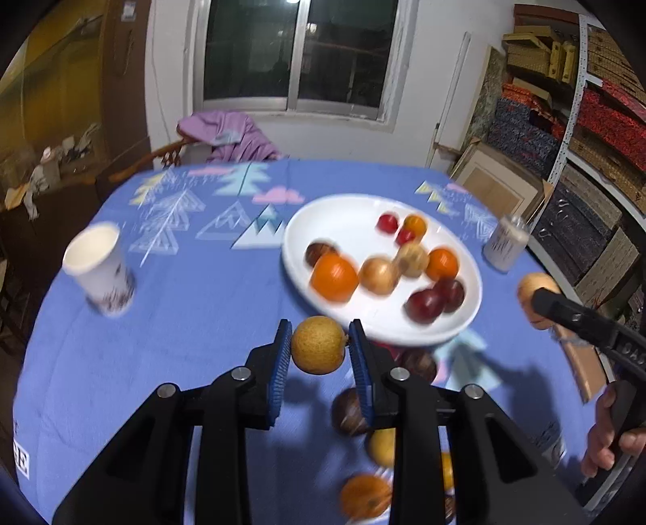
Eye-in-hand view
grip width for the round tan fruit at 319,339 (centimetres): 2.6
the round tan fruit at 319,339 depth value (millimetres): 110
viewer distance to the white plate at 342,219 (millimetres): 363
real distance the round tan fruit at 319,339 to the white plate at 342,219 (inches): 10.9
